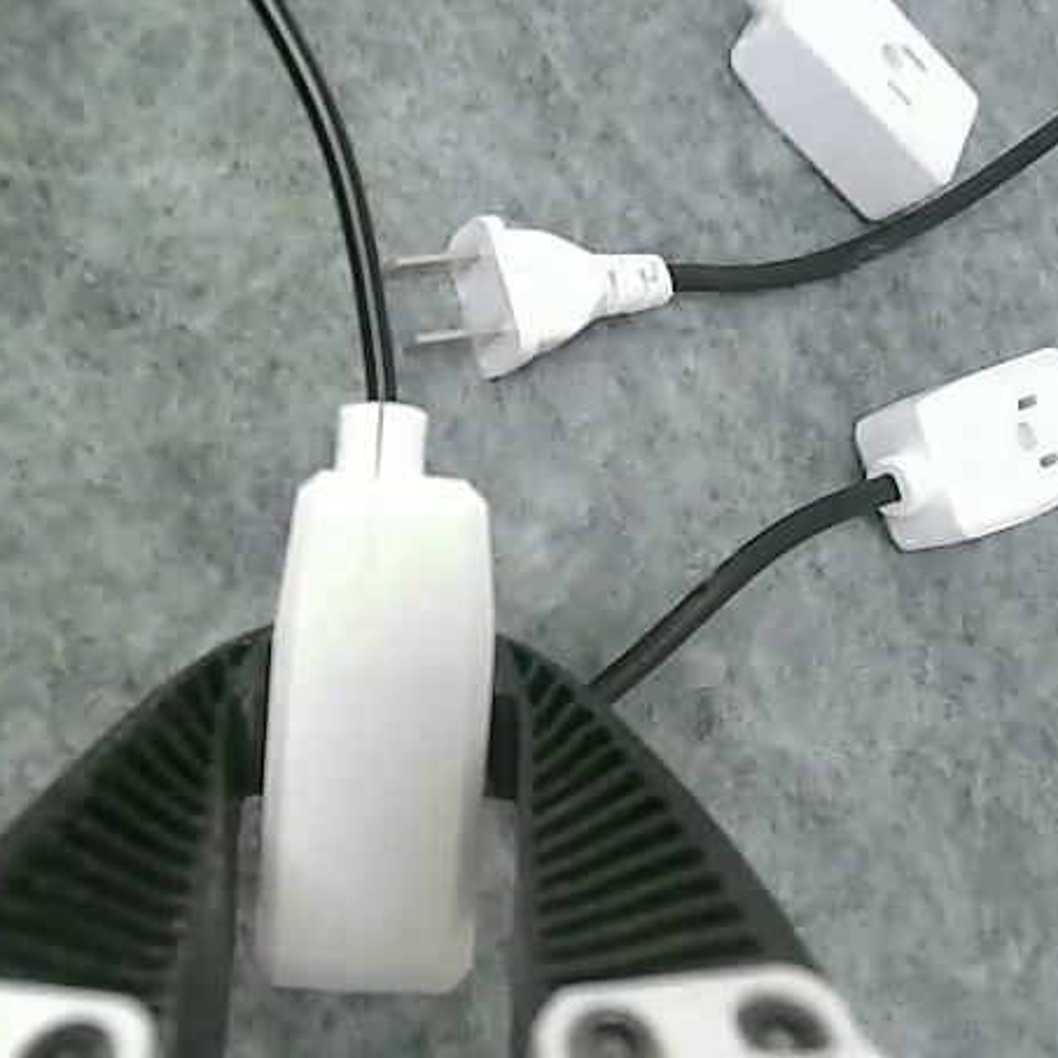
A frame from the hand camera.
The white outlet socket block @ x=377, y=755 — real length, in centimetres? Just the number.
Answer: 6.4
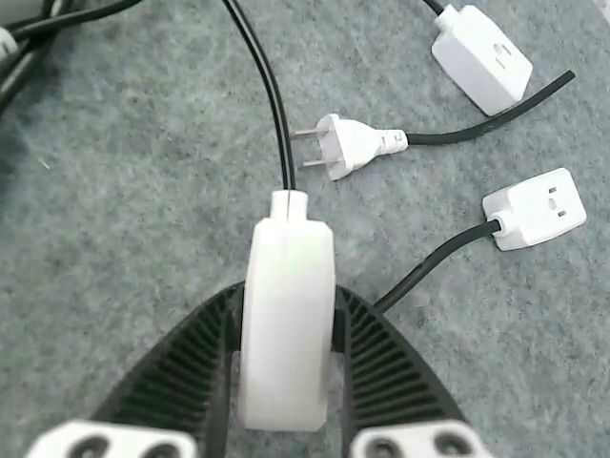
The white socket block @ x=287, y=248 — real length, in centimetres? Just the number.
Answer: 6.5
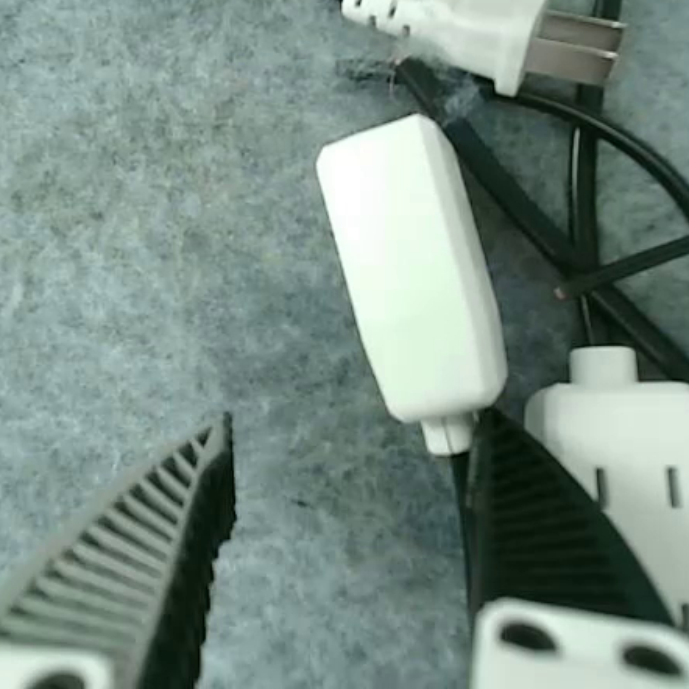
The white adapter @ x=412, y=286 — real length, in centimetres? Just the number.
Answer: 5.9
